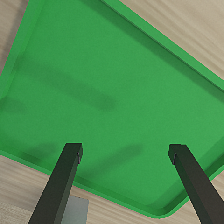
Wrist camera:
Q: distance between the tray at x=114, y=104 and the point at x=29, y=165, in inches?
4.4 inches
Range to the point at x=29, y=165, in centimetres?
18.6 centimetres
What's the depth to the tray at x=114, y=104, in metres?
0.169 metres
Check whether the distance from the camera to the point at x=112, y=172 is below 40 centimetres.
yes
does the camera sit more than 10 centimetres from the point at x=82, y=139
yes
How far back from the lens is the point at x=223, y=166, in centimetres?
19.1 centimetres
